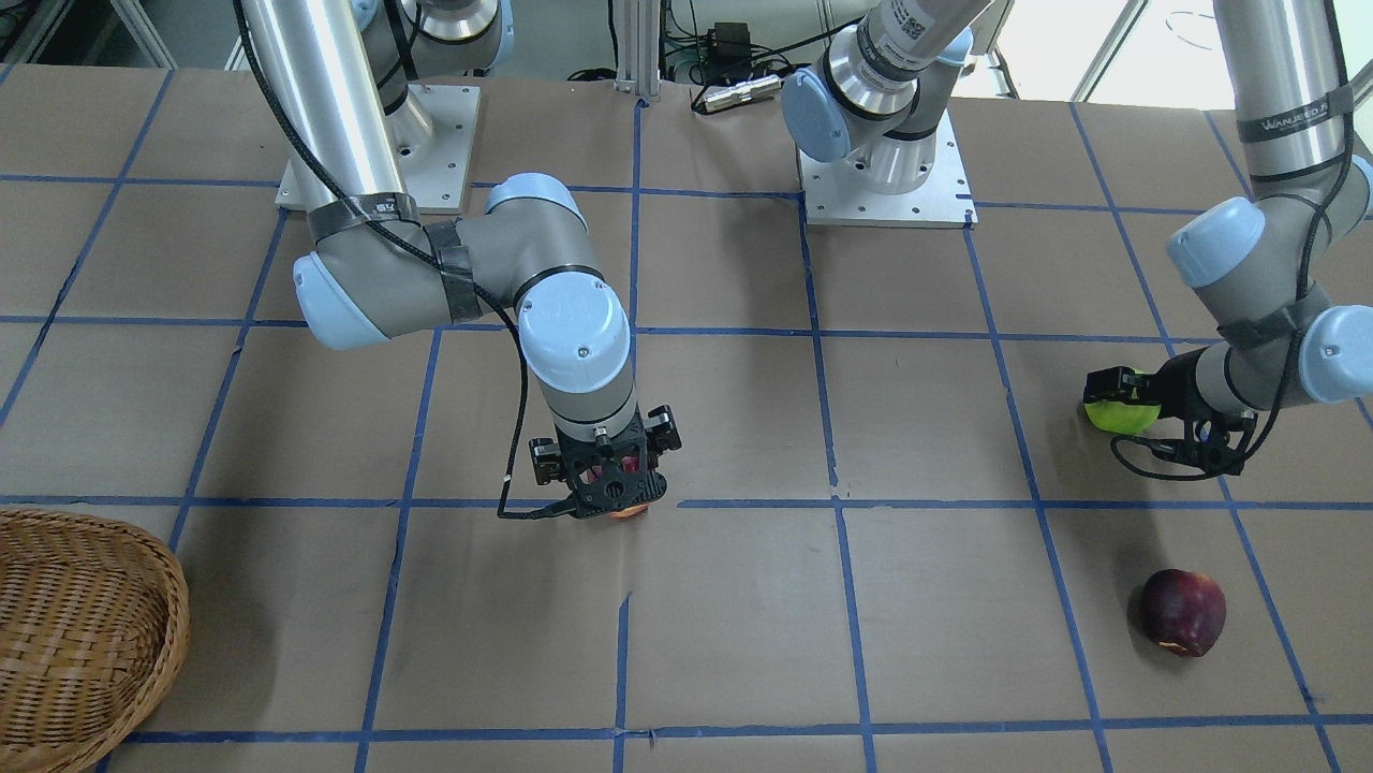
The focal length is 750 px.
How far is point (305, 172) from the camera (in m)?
0.537
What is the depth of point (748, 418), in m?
0.911
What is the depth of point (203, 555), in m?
0.801
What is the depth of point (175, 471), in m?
0.845
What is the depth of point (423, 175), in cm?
107.4
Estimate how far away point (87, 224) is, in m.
1.017
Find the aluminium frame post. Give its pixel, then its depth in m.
(638, 22), 1.090 m
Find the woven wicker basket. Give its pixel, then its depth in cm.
(94, 614), 74.7 cm
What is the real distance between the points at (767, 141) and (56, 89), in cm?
109.4
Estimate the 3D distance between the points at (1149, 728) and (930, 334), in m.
0.500
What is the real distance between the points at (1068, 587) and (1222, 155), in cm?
81.2
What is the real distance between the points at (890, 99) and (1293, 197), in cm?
40.8
